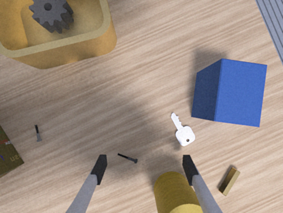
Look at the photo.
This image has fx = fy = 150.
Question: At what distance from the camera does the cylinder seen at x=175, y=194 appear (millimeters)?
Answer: 125 mm

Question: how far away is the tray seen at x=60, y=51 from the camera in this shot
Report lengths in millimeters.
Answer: 133 mm

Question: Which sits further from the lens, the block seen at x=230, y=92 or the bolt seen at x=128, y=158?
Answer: The bolt

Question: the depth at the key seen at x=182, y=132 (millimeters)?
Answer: 165 mm

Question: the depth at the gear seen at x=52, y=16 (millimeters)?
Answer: 145 mm

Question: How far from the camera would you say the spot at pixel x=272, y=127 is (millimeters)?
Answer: 171 mm

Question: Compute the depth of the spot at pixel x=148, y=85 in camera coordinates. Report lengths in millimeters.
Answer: 167 mm

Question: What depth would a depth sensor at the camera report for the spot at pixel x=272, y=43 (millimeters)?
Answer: 171 mm

